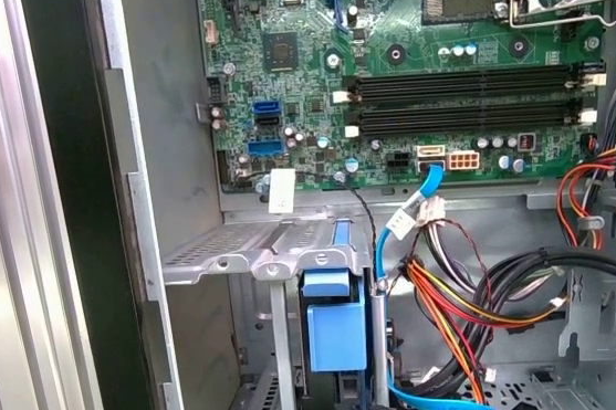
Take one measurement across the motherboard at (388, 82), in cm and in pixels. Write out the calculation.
Real size: about 23.5 cm
Edges: (209, 89), (604, 75)
Apparent size = sqrt((604 - 209)^2 + (89 - 75)^2) = 395 px
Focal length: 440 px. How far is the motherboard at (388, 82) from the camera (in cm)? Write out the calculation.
Distance = focal length * real size / apparent size = 440 * 23.5 / 395 = 26.2 cm
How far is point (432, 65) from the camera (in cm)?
26.9
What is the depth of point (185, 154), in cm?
24.5
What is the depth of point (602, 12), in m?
0.249
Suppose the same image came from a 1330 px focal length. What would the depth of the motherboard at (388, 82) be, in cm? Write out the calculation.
Distance = focal length * real size / apparent size = 1330 * 23.5 / 395 = 79.1 cm
